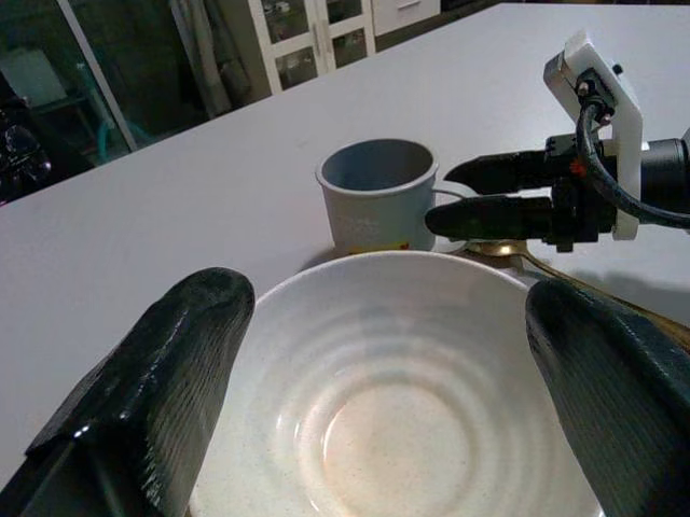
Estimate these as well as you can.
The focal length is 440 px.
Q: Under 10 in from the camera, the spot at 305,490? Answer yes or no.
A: Yes.
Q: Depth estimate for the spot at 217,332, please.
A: Roughly 78 mm.
